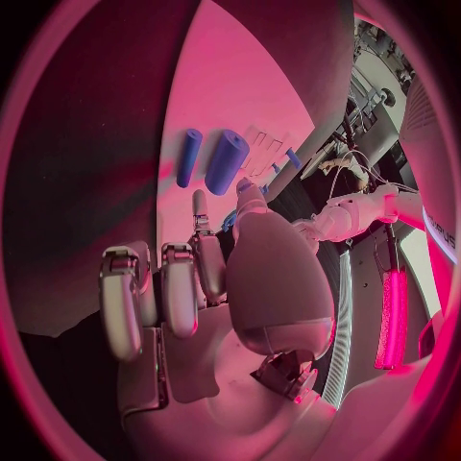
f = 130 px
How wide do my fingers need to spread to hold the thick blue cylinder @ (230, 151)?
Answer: 3.1 cm.
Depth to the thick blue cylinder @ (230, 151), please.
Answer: 11.6 cm.
